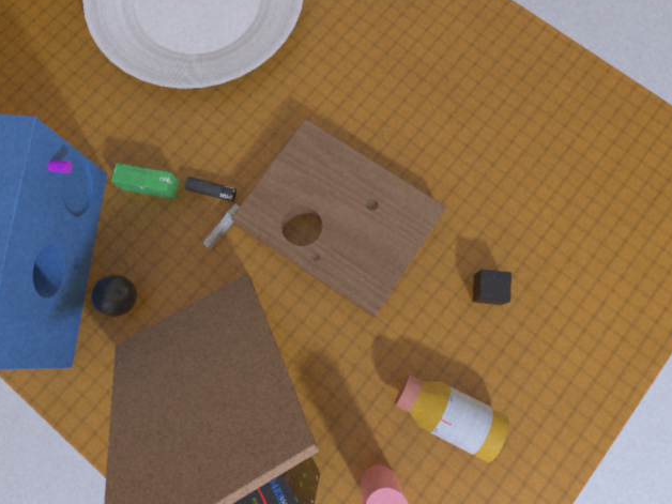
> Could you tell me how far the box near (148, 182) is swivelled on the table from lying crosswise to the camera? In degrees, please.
11 degrees
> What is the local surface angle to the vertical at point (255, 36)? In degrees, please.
71 degrees
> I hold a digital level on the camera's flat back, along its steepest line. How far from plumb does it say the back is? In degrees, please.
78 degrees
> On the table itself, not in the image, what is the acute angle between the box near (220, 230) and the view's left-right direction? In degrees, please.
53 degrees
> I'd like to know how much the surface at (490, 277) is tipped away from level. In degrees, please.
0 degrees
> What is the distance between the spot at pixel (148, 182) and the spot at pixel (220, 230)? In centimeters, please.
8 centimeters
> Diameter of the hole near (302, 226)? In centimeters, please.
4 centimeters
